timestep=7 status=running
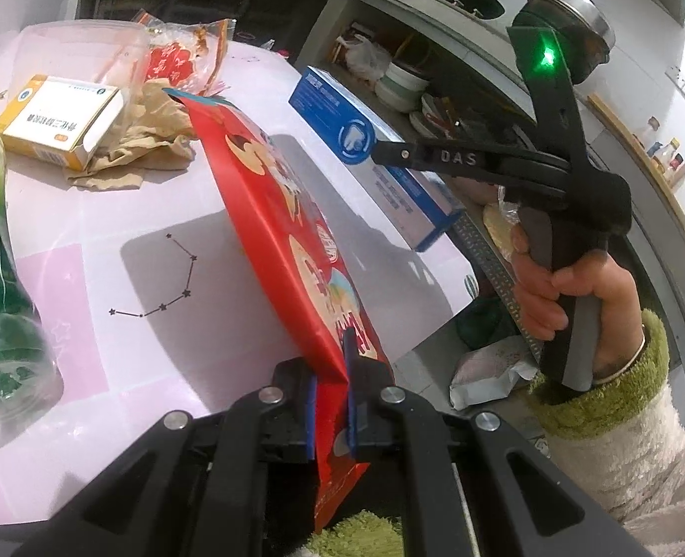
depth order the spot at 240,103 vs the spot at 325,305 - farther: The spot at 240,103
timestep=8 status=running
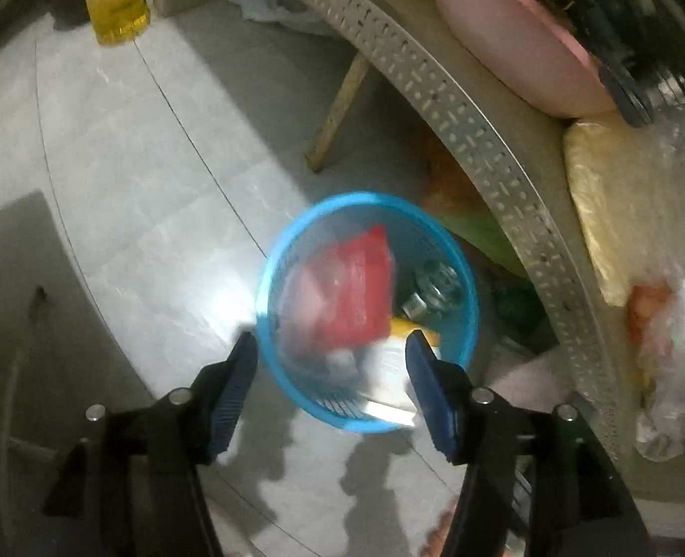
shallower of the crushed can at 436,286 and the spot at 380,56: The spot at 380,56
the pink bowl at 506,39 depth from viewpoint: 163 millimeters
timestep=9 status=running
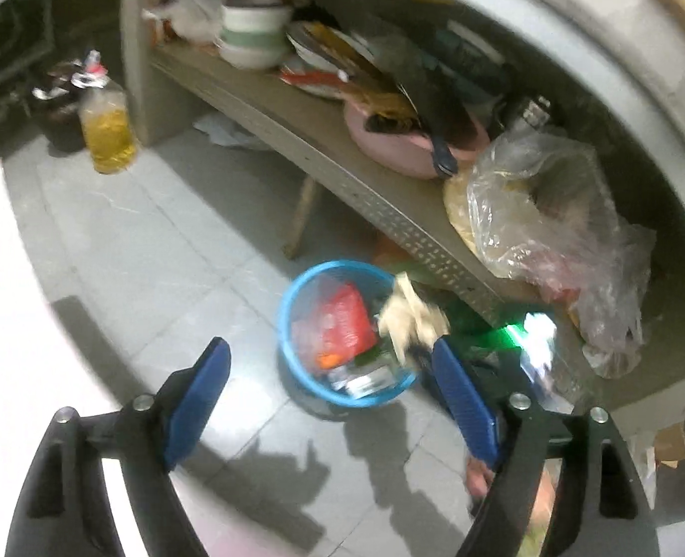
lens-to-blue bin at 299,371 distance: 428 millimeters
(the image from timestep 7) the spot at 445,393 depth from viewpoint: 859 millimeters
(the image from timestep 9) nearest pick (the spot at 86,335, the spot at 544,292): The spot at 544,292
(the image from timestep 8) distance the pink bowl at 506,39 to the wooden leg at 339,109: 252 millimeters
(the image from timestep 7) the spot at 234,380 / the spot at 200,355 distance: 23 millimeters
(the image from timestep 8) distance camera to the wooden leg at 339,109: 370 millimeters
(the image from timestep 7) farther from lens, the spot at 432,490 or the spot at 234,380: The spot at 234,380
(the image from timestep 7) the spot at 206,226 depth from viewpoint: 200 millimeters
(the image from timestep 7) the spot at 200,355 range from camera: 152 millimeters
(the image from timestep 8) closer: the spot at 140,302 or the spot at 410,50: The spot at 410,50
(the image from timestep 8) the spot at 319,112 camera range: 583 millimeters
